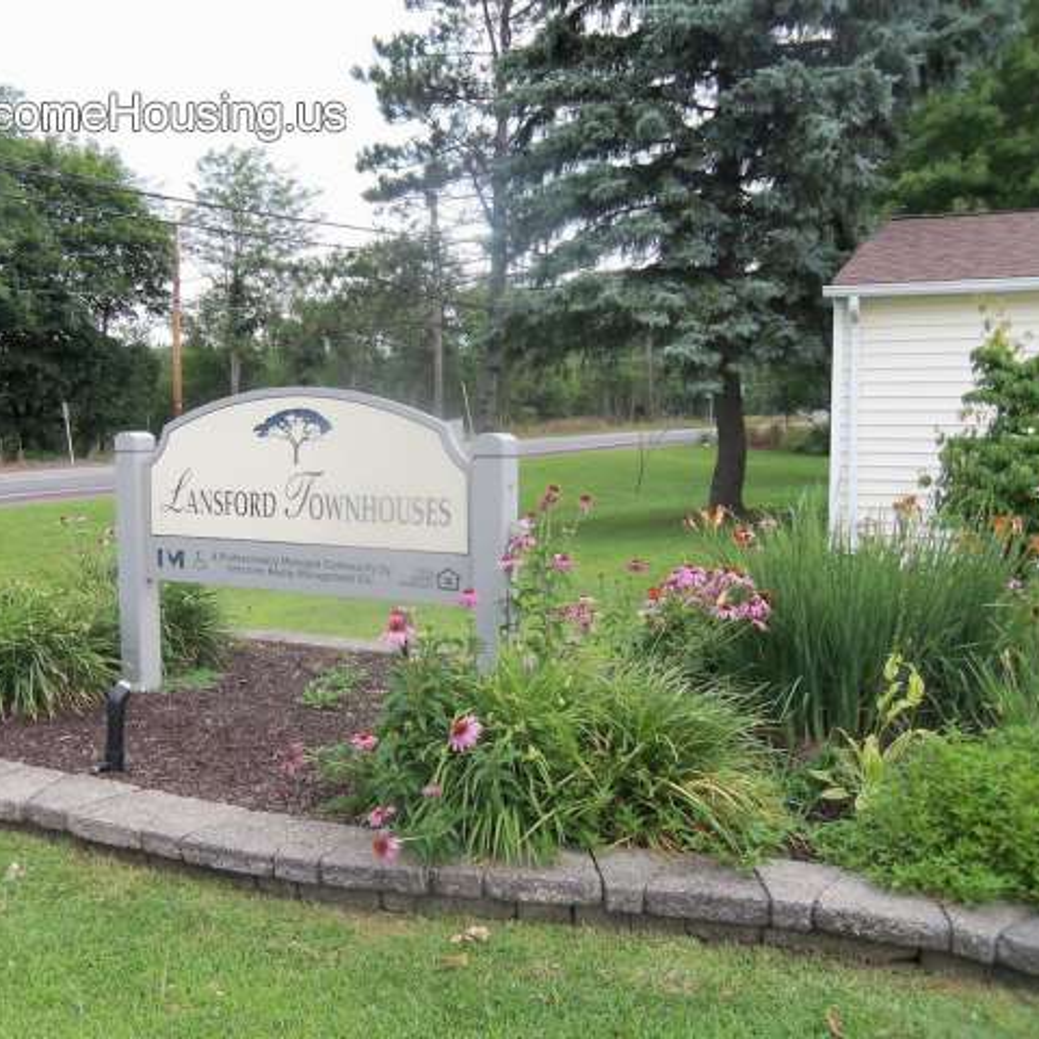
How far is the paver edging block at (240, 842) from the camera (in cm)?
308.2
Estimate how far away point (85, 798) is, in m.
3.467
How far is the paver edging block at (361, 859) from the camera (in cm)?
291.2
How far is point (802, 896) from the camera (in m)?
2.684
